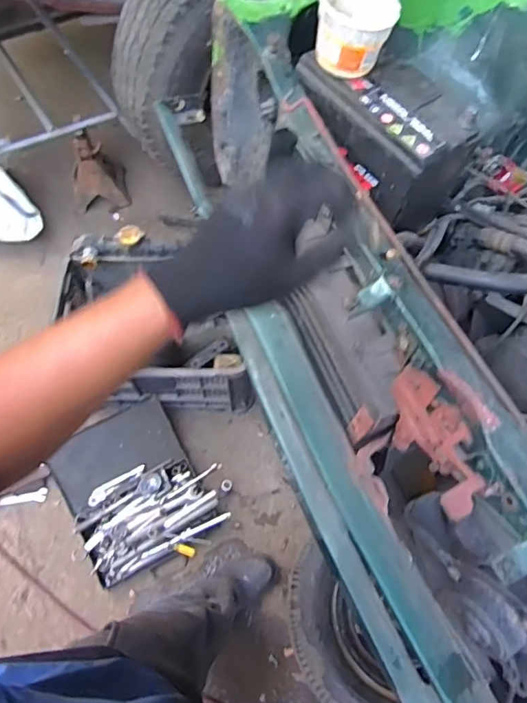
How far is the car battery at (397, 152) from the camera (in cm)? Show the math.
Endpoints: (307, 53), (421, 227)
Physical span ~ 29.3 cm
Span in the image = sqrt((421 - 307)**2 + (227 - 53)**2) = 208 px
Focal length ~ 540 px
Depth = focal length * physical span / span in the image = 540 * 29.3 / 208 = 76.1 cm
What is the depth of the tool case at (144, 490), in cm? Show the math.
Endpoints: (79, 536), (216, 462)
Physical span ~ 41.8 cm
Span in the image = sqrt((216 - 79)**2 + (536 - 462)**2) = 156 px
Depth = focal length * physical span / span in the image = 540 * 41.8 / 156 = 144.7 cm
